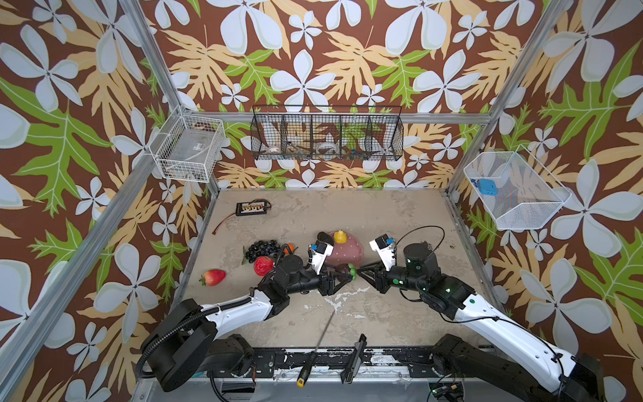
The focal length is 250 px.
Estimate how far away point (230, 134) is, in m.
1.020
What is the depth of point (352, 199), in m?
1.206
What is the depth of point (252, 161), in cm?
113.1
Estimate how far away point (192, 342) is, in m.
0.424
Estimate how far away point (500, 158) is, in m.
0.928
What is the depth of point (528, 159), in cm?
79.3
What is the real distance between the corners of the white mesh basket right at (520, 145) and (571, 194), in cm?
24.9
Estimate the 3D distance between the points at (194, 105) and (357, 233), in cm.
81.9
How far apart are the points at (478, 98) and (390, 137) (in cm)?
33.4
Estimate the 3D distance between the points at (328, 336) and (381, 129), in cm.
78.9
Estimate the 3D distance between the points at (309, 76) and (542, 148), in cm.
76.3
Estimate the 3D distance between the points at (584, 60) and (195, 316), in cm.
110.0
